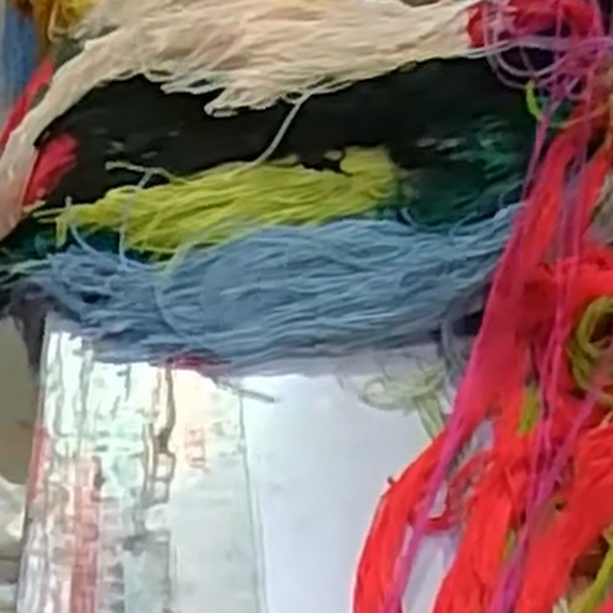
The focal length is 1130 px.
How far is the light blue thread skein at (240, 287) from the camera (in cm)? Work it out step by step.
Opposite edges: (23, 291), (505, 245)
True size: about 21.1 cm
Size in pixels = sqrt((505 - 23)^2 + (291 - 245)^2) = 484 px
Depth = focal length * true size / size in pixels = 1130 * 21.1 / 484 = 49.3 cm
